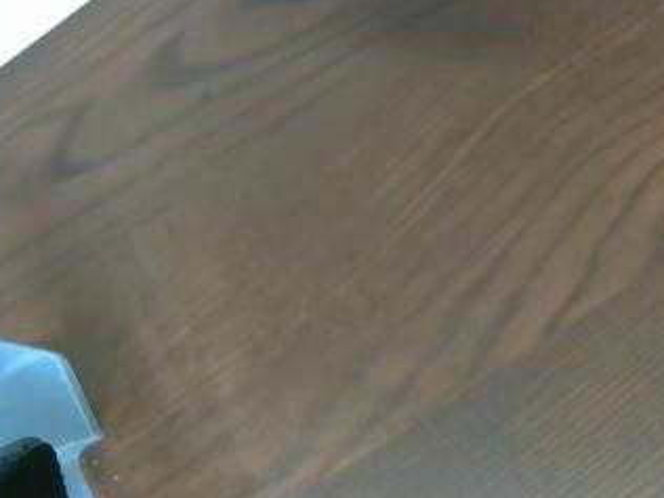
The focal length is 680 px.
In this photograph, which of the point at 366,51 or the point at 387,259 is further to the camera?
the point at 366,51

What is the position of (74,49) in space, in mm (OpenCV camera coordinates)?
(-172, -134, 471)

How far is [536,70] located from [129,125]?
0.26 meters

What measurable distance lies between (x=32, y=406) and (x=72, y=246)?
10.4 centimetres

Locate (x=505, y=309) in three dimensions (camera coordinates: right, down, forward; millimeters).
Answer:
(94, 33, 363)

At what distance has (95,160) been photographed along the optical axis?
45.2cm

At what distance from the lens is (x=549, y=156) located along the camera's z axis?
1.217 ft

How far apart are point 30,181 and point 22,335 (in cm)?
10.0

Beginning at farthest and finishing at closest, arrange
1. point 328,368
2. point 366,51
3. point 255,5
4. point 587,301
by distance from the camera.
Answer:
point 255,5, point 366,51, point 328,368, point 587,301

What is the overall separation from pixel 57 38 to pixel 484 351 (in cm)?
35.2

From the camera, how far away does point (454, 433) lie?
14.15 inches

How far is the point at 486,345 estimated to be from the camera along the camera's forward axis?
1.190ft

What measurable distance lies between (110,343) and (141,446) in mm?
65

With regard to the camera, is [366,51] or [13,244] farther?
[13,244]

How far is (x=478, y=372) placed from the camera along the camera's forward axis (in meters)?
0.36

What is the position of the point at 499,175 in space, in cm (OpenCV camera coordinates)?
(9.4, -4.1, 37.7)

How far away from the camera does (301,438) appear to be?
1.255ft

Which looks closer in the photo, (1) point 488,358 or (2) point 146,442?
(1) point 488,358

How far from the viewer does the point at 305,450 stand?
0.38 meters

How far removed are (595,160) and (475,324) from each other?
0.364 feet

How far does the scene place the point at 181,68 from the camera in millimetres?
446

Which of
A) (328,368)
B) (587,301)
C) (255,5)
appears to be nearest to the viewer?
(587,301)

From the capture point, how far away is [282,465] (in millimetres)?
383
